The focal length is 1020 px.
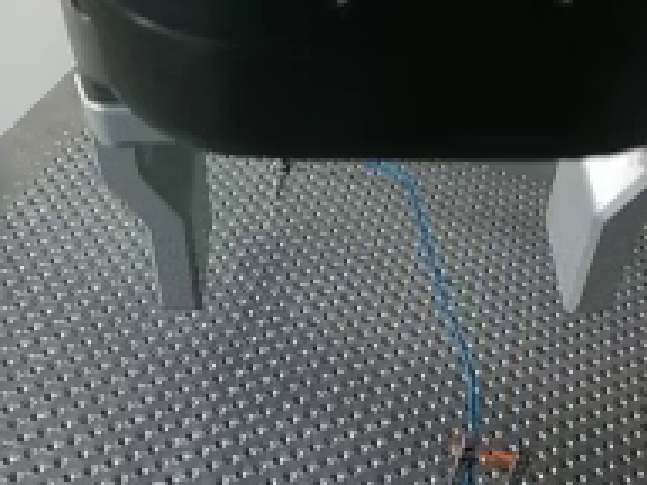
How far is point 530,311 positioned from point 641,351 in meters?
0.093

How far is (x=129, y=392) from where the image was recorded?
2.303ft

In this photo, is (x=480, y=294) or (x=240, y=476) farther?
(x=480, y=294)

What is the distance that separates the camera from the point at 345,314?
0.810m

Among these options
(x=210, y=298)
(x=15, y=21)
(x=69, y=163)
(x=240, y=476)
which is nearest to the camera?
(x=240, y=476)

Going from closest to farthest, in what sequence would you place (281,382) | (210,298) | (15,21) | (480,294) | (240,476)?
(240,476)
(281,382)
(210,298)
(480,294)
(15,21)

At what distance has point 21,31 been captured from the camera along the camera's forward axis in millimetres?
1673

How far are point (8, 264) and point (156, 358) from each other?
15.2 centimetres

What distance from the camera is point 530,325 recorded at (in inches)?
32.96

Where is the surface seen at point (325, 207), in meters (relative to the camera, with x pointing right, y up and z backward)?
(0.002, 0.032, -0.934)

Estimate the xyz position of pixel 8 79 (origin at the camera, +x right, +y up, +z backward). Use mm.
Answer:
(-535, 278, -1733)

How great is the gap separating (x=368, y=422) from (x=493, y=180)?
384mm

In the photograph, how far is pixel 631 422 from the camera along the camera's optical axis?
75.9cm

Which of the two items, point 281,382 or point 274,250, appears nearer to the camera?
point 281,382

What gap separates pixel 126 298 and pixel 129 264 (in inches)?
1.67

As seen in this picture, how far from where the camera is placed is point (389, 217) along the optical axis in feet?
3.075

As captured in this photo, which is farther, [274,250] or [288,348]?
[274,250]

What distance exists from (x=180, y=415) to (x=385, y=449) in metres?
0.142

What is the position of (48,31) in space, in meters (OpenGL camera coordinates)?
(-0.447, 0.343, -1.663)

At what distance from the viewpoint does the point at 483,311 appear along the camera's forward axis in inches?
33.11

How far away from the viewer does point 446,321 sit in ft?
2.700

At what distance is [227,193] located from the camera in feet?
3.036

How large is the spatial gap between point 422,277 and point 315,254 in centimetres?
9.4
